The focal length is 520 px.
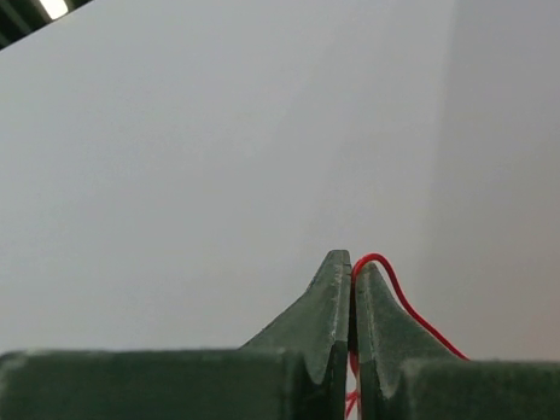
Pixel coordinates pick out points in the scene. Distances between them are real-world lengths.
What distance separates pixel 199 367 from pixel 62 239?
649 millimetres

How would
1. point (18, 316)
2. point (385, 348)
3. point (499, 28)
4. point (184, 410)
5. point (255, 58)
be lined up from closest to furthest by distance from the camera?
point (184, 410) < point (385, 348) < point (18, 316) < point (255, 58) < point (499, 28)

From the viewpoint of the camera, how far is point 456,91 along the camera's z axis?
73.5 centimetres

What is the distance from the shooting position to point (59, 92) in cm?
63.5

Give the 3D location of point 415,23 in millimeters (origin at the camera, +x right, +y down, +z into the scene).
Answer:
(194, -267, 721)

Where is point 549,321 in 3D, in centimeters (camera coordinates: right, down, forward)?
(42.8, 17.8, 77.6)

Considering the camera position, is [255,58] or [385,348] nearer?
[385,348]

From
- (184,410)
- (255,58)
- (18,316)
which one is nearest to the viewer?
(184,410)

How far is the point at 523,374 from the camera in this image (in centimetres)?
3.2

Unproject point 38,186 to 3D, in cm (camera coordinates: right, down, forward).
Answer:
(-27.0, -2.7, 63.2)

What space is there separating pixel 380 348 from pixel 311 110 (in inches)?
24.89

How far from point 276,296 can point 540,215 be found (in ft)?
1.407

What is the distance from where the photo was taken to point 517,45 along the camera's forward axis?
2.469 ft

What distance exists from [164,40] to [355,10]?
255mm

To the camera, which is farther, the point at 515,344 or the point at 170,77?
the point at 515,344

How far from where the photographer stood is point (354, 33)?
27.69 inches

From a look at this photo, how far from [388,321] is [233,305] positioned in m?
0.597

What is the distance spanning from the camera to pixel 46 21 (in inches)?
127.47

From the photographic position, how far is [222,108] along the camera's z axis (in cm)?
67.1

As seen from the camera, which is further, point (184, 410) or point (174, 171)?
point (174, 171)

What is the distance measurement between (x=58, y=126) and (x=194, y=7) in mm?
215

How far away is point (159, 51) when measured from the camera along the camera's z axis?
0.656 metres

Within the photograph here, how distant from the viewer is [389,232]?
719mm
